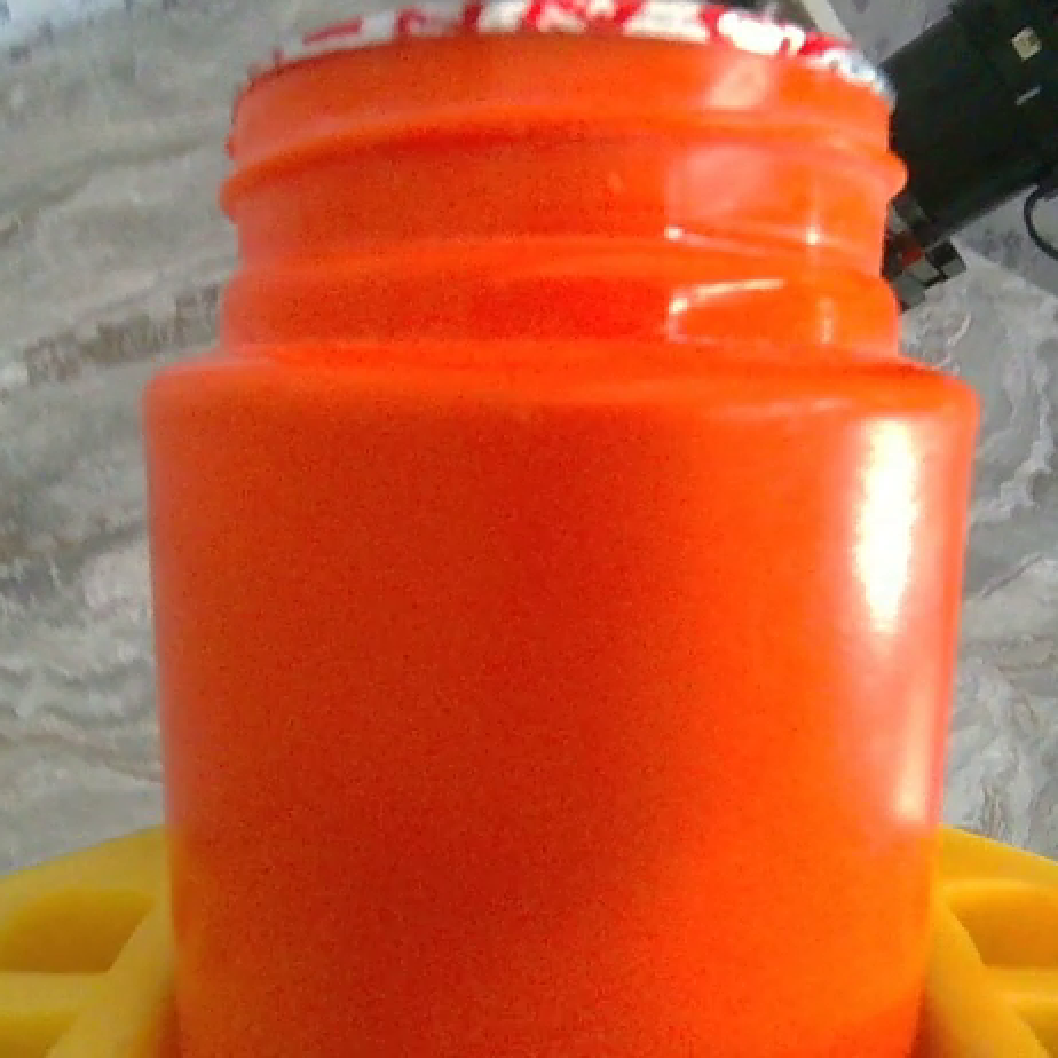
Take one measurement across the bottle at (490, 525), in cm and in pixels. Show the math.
Actual size ≈ 5.0 cm
Opposite edges: (149, 525), (967, 525)
Size in pixels = 967 − 149 = 818 px
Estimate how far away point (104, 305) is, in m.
0.412
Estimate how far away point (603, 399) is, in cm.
4.4
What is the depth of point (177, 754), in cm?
5.5
